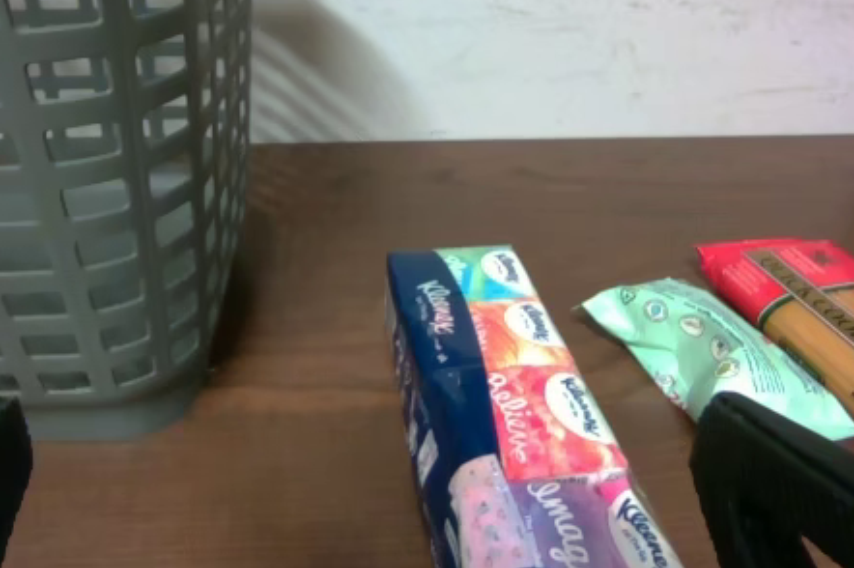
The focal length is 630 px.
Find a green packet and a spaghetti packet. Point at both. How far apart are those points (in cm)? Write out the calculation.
Green packet: at (686, 340), depth ≈ 32.0 cm
Spaghetti packet: at (843, 331), depth ≈ 32.9 cm
Offset across the image ≈ 8.9 cm
Depth offset = 32.9 − 32.0 = 0.9 cm
Straight-line distance = √(offset across the image² + depth offset²) = √(8.9² + 0.9²) = 8.9 cm
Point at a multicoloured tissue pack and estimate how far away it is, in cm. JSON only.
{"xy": [512, 418], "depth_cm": 24.1}
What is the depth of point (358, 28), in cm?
57.3
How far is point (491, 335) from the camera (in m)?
0.289
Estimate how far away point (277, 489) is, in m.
0.282
